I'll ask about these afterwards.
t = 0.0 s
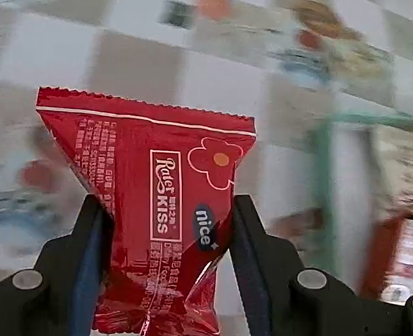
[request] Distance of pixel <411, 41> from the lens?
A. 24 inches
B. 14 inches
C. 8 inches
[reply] B
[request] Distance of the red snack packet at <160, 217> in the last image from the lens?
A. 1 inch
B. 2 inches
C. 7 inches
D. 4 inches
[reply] D
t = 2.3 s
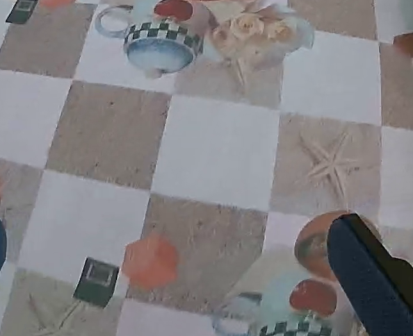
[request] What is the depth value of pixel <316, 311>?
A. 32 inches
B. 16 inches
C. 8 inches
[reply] C
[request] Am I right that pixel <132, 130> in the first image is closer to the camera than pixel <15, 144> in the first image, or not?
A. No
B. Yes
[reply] B
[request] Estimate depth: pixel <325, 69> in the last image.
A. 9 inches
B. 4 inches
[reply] A
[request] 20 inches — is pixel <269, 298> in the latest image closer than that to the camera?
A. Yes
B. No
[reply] A
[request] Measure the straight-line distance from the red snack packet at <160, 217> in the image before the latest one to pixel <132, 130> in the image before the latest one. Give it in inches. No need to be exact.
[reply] 1 inch
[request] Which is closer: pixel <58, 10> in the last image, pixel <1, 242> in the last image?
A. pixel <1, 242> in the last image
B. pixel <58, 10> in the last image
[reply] A
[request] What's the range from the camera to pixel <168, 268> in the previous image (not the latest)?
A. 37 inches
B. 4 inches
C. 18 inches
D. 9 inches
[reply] B
